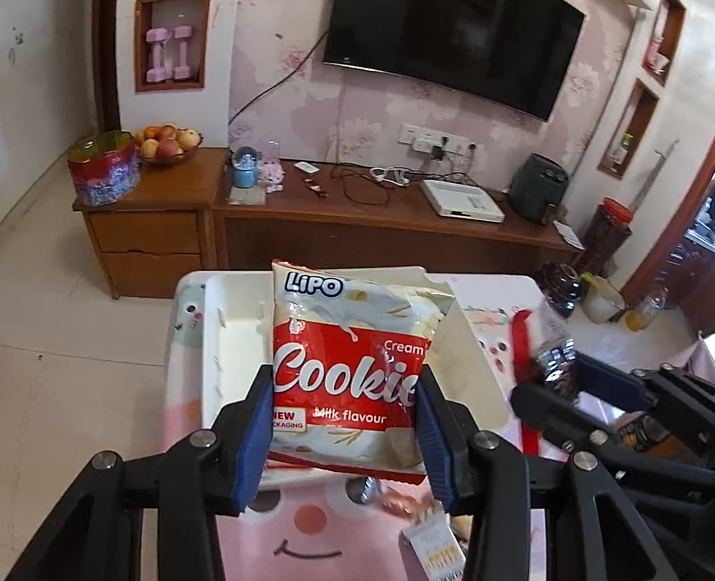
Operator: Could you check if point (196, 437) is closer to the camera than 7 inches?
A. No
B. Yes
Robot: B. Yes
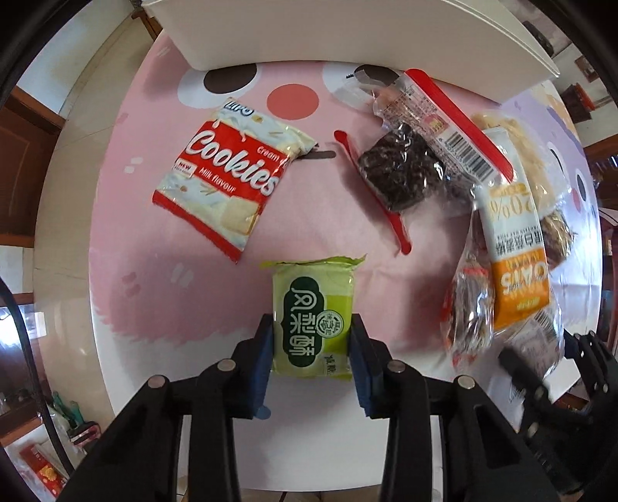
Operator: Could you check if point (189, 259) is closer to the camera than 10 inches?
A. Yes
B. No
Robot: A. Yes
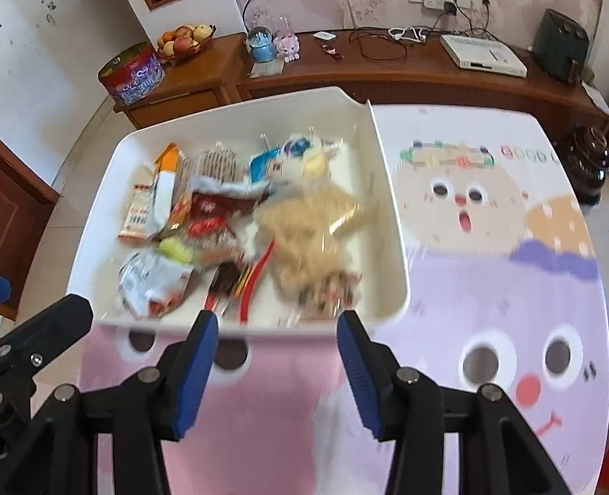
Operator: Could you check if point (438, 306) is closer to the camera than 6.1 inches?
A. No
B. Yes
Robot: A. No
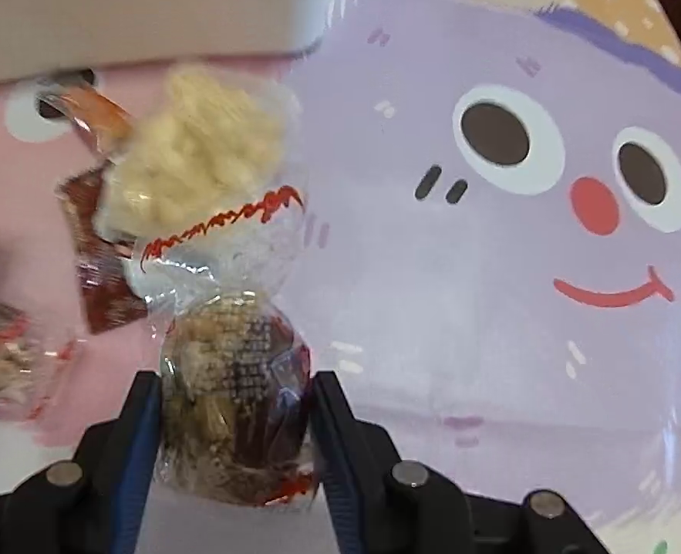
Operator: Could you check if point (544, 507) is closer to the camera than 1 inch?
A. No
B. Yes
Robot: A. No
